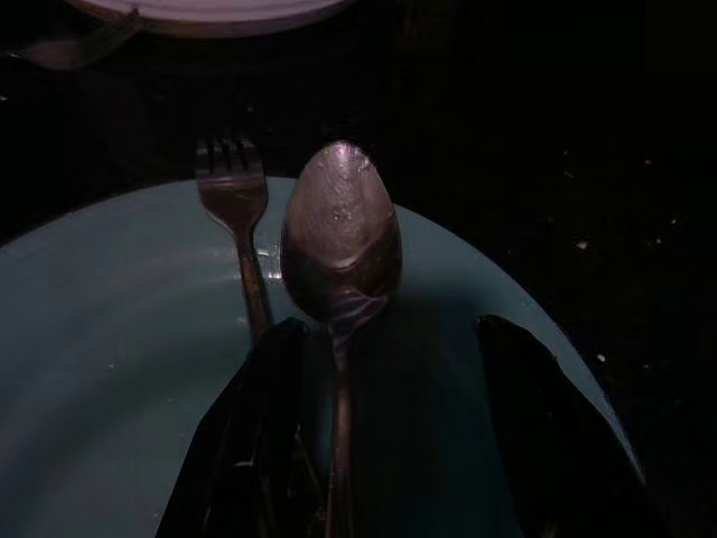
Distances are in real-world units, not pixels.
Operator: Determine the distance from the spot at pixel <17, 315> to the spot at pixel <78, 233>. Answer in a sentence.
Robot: As the crow flies, the spot at pixel <17, 315> to the spot at pixel <78, 233> is 1.1 inches.
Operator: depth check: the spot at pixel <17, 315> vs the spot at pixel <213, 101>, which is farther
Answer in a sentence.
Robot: As for the spot at pixel <17, 315> and the spot at pixel <213, 101>, the farther away is the spot at pixel <213, 101>.
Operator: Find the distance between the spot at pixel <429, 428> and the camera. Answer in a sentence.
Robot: Seen from the camera, the spot at pixel <429, 428> lies at a depth of 5.1 inches.
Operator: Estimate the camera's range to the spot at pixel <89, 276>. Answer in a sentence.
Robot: The spot at pixel <89, 276> is at a depth of 5.5 inches.
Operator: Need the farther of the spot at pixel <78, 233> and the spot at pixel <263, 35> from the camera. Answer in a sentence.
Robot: Measured from the camera, the farther of the spot at pixel <78, 233> and the spot at pixel <263, 35> is the spot at pixel <263, 35>.
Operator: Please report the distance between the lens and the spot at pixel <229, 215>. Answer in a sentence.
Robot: The distance between the lens and the spot at pixel <229, 215> is 6.1 inches.
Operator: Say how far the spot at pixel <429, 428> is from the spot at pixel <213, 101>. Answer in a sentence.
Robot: The spot at pixel <429, 428> and the spot at pixel <213, 101> are 6.9 inches apart.
